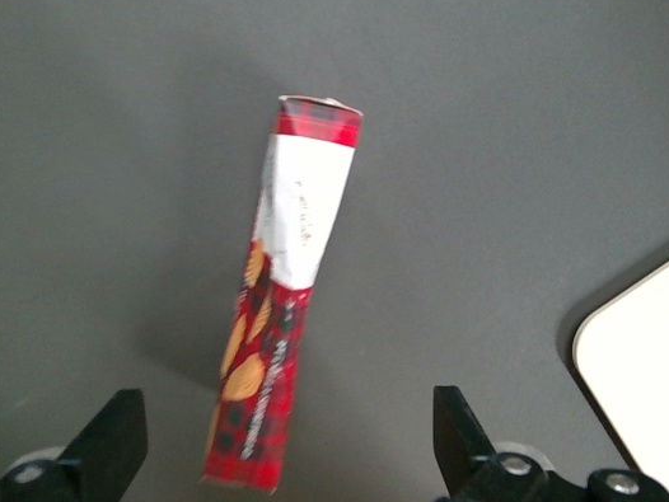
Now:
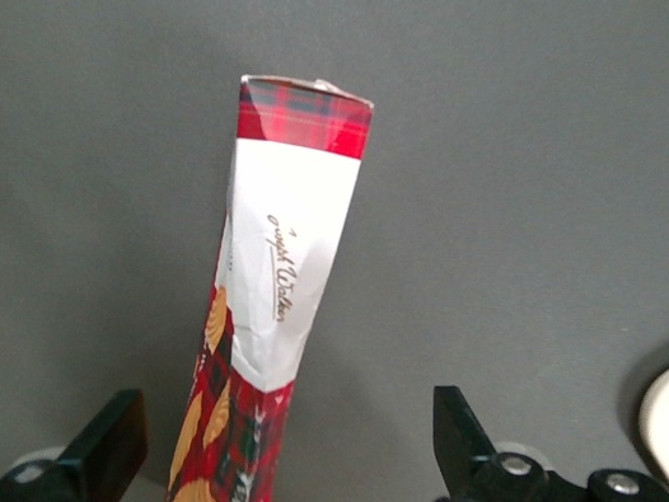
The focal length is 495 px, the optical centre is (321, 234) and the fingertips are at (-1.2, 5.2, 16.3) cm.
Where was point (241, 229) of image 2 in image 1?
[278, 189]
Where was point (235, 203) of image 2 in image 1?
[275, 175]
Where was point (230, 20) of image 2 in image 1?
[266, 49]
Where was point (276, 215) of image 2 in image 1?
[301, 181]
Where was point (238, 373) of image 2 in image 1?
[275, 282]
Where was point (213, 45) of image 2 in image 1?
[253, 66]
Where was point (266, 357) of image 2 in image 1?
[294, 268]
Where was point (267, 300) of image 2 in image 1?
[295, 233]
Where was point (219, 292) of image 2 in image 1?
[257, 243]
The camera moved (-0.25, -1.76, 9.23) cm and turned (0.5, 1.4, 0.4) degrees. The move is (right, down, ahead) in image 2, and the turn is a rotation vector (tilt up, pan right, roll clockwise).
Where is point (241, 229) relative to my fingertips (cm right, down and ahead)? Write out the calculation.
In image 1: (278, 189)
Lens distortion: small
Without the rotation = (278, 189) rotated by (-0.5, -1.4, -0.4) degrees = (266, 194)
Parallax in y = 194 - 229 = -35 px
Pixels from centre = 194 - 234 = -40 px
Depth = (focal length · move down - pixels from centre · move ahead) / parallax = (495 · (-1.76) - (-40) · 9.23) / (-35) = (-871.2 - (-369.2)) / (-35) = -502 / (-35) = 14.3 cm
Right of the camera = (x - centre x) · depth / focal length = (241 - 321) · 14.3 / 495 = -2.3 cm
Down from the camera = (y - centre y) · depth / focal length = (229 - 234) · 14.3 / 495 = -0.1 cm
From the fingertips = (right, down, depth) - fingertips = (-2.3, -0.1, 14.3) - (-1.2, 5.2, 16.3) = (-1.1, -5.3, -2.0) cm
Between the fingers? no
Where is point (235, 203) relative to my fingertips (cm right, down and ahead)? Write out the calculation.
In image 1: (275, 175)
Lens distortion: small
Without the rotation = (275, 175) rotated by (-0.5, -1.4, -0.4) degrees = (262, 180)
Parallax in x = 262 - 235 = 27 px
Pixels from centre = 262 - 321 = -59 px
Depth = (focal length · move right - pixels from centre · move ahead) / parallax = (495 · (-0.25) - (-59) · 9.23) / 27 = (-123.75 - (-544.57)) / 27 = 420.82 / 27 = 15.6 cm
Right of the camera = (x - centre x) · depth / focal length = (235 - 321) · 15.6 / 495 = -2.7 cm
Down from the camera = (y - centre y) · depth / focal length = (203 - 234) · 15.6 / 495 = -1.0 cm
From the fingertips = (right, down, depth) - fingertips = (-2.7, -1.0, 15.6) - (-1.2, 5.2, 16.3) = (-1.5, -6.2, -0.7) cm
Between the fingers? no
